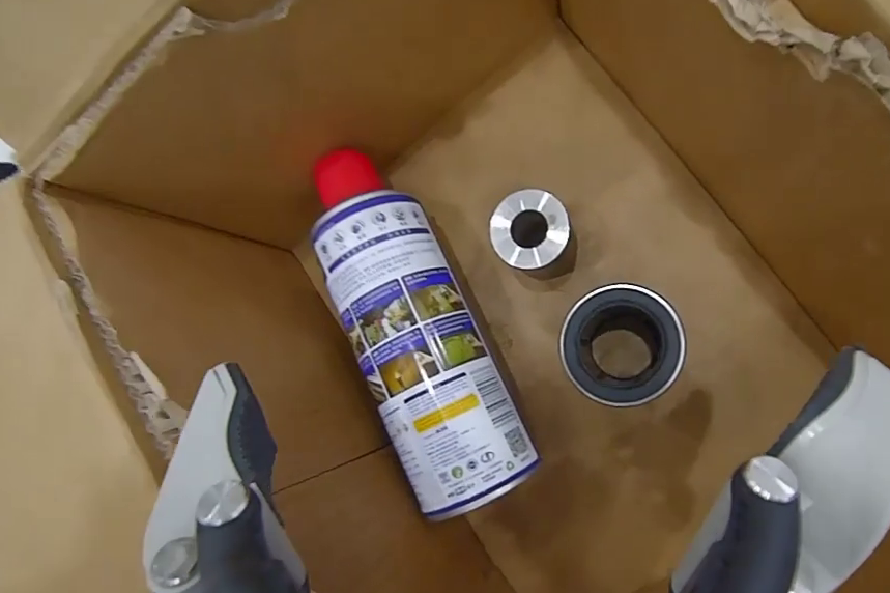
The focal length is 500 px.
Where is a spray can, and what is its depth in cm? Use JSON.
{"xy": [422, 344], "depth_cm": 23.0}
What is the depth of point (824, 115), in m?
0.137
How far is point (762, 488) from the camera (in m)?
0.077
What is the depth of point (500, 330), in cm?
28.7
